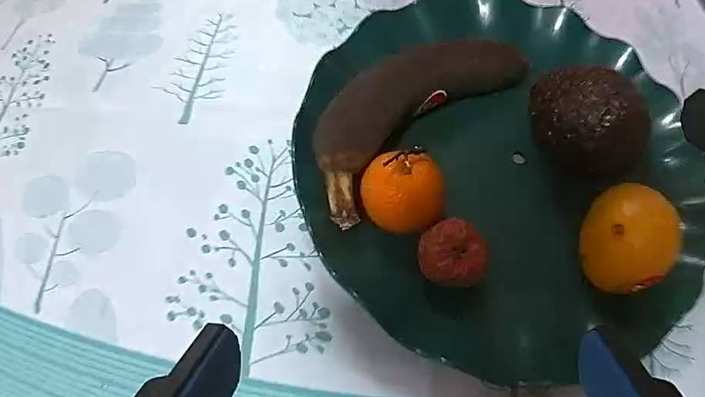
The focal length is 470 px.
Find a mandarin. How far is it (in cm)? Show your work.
Position in the image: (402, 191)
Edges: (359, 197), (445, 187)
Size in the image = sqrt((445 - 359)^2 + (197 - 187)^2) = 87 px
Physical size ≈ 3.9 cm
Depth = focal length * physical size / size in the image = 470 * 3.9 / 87 = 21.1 cm
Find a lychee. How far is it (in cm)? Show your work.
Position in the image: (452, 251)
Edges: (418, 250), (490, 256)
Size in the image = sqrt((490 - 418)^2 + (256 - 250)^2) = 72 px
Physical size ≈ 3.2 cm
Depth = focal length * physical size / size in the image = 470 * 3.2 / 72 = 20.9 cm
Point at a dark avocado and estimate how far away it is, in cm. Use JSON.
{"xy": [591, 121], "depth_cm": 21.4}
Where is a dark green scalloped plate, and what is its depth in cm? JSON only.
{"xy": [560, 337], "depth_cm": 20.9}
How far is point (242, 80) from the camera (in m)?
0.269
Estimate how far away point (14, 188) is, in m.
0.222
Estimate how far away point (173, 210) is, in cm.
22.9
